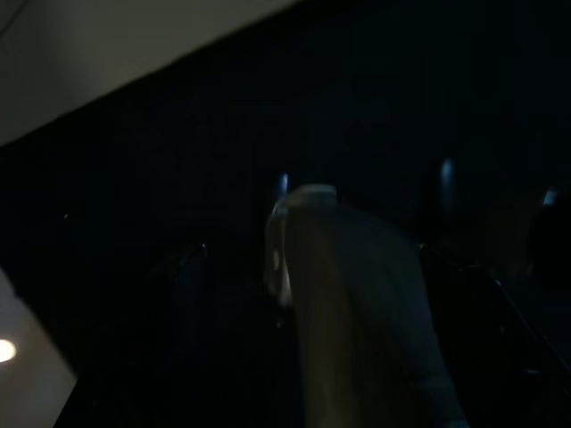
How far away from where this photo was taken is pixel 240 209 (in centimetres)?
61.7

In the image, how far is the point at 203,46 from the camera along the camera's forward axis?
576 mm

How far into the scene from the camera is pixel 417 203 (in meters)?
0.623

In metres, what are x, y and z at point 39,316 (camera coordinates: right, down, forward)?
(-0.451, 0.186, 0.650)

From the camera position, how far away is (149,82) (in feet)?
1.916

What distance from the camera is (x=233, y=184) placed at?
61.4 cm

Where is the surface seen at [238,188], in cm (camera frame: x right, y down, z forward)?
(-8.1, -4.6, 61.5)

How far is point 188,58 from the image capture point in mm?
579

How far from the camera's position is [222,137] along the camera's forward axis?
59.9 cm

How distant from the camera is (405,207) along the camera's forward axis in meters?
0.622

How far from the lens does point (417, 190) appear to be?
620mm
